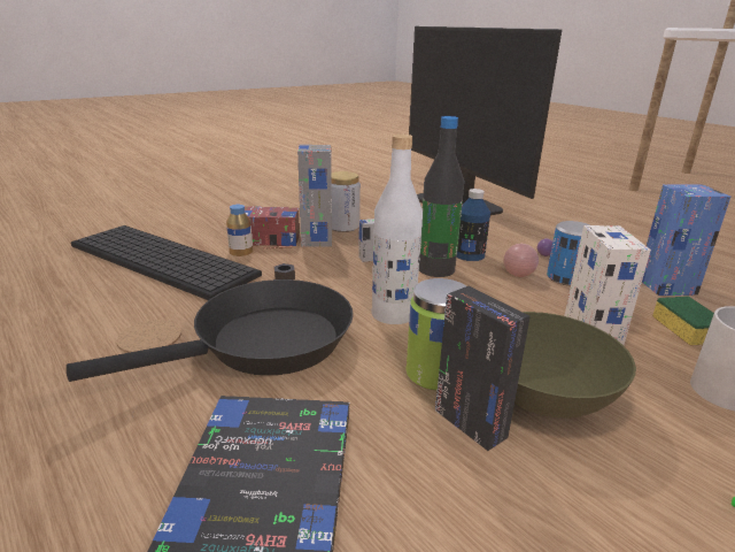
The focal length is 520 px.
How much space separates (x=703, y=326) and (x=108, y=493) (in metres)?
0.85

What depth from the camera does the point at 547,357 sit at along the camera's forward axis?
75.6 centimetres

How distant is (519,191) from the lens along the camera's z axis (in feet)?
3.97

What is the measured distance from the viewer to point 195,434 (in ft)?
2.05

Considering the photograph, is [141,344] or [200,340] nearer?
[200,340]

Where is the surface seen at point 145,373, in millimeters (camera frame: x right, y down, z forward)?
(-313, 137, 730)

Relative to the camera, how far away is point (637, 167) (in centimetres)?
159.1

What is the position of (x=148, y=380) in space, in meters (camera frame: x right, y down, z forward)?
(-0.302, 0.144, 0.716)

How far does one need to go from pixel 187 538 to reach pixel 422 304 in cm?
36.4

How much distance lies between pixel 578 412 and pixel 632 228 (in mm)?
867

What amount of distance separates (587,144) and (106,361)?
219.0 centimetres

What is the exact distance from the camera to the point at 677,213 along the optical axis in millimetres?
923

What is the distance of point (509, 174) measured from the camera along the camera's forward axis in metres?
1.23

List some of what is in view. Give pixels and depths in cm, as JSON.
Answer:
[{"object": "box", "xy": [315, 194], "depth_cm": 110.6}, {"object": "ball", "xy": [520, 260], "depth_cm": 100.0}, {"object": "coaster", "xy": [148, 335], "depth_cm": 81.0}]

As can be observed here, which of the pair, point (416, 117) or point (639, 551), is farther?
point (416, 117)

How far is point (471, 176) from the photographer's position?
55.10 inches

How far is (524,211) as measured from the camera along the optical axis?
141.9cm

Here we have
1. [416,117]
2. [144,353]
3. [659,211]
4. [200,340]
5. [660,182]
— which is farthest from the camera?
[660,182]
